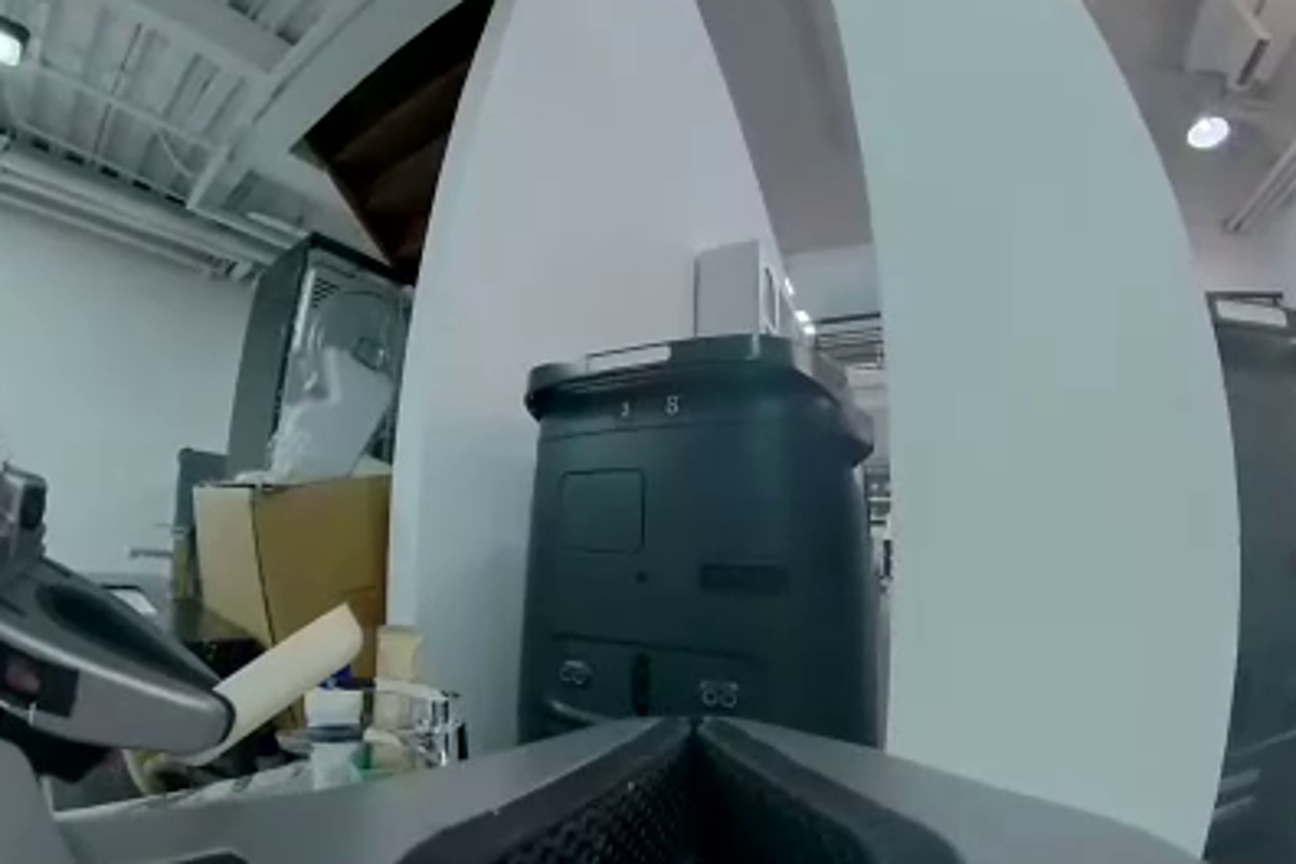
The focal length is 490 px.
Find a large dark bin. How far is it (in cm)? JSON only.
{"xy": [702, 574], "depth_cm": 67.2}
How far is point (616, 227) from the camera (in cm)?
143.4
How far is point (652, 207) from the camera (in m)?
1.657
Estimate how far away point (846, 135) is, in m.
3.992
